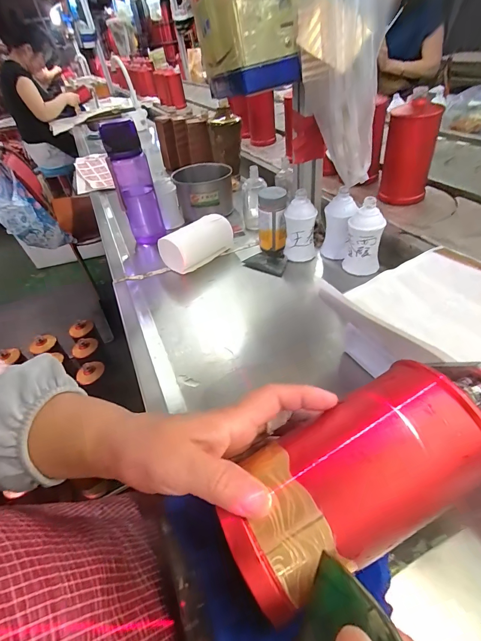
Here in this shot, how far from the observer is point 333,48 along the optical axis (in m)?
0.420

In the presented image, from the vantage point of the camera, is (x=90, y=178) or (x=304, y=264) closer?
(x=304, y=264)

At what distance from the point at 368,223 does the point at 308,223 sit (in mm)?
100

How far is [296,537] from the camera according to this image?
0.177 meters

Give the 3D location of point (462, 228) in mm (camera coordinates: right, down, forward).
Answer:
(392, -162, 577)

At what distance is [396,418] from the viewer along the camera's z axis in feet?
0.652

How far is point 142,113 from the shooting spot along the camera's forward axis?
171.9 cm

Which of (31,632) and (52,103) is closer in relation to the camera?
(31,632)

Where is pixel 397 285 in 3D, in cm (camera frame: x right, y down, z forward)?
(20.2, -4.5, 42.1)

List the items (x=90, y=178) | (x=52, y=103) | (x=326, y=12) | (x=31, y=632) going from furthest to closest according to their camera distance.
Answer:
(x=52, y=103) > (x=90, y=178) > (x=326, y=12) > (x=31, y=632)

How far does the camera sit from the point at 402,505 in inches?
7.63

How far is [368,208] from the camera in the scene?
1.667 feet

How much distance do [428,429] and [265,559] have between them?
0.387 feet

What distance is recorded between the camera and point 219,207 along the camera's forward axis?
76.0 cm

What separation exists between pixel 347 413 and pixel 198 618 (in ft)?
0.582

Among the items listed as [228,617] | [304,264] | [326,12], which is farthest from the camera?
[304,264]

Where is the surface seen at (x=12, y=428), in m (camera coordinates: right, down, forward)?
(-0.164, 0.078, 0.235)

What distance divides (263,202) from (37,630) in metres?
0.576

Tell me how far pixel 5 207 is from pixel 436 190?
4.350 ft

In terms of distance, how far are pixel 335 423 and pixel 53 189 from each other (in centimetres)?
284.3

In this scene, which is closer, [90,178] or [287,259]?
[287,259]

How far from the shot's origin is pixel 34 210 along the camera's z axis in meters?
1.253

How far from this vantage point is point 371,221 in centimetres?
50.3
